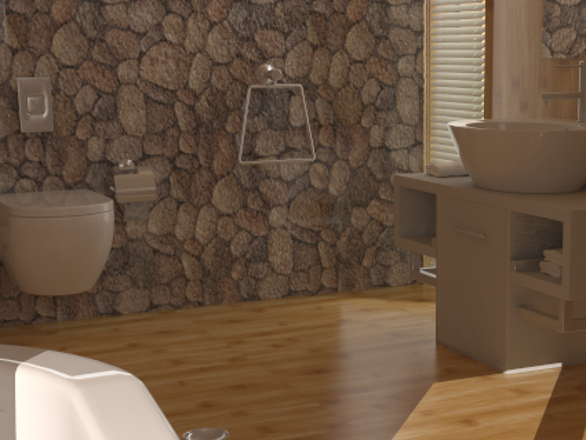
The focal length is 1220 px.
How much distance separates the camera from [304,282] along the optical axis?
16.9ft

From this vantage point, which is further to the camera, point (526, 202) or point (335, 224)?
point (335, 224)

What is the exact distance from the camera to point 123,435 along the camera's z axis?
1241 mm

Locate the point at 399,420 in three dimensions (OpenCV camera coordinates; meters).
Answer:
(0.30, 0.57, 3.43)

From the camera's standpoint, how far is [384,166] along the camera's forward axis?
17.2ft

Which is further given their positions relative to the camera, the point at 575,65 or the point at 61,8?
the point at 61,8

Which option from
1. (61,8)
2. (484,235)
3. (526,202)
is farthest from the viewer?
(61,8)

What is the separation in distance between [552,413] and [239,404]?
0.92 meters

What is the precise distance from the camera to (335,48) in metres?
5.09

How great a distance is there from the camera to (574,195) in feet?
12.6

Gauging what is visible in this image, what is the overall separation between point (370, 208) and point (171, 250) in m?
0.89

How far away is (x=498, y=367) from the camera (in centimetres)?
393

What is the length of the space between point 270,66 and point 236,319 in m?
1.02

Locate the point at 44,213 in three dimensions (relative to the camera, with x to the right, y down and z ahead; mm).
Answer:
(-839, -19, 4226)

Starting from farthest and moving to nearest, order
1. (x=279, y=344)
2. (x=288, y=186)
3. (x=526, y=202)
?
(x=288, y=186)
(x=279, y=344)
(x=526, y=202)

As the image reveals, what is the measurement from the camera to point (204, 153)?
16.2 feet

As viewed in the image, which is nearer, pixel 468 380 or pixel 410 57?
pixel 468 380

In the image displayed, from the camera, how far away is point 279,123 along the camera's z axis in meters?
5.03

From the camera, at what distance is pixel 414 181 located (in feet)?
14.4

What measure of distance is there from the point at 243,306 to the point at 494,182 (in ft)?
4.67

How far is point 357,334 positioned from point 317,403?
0.89 m

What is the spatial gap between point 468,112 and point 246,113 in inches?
35.9

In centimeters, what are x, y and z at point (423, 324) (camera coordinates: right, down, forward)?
(50, 40, 461)
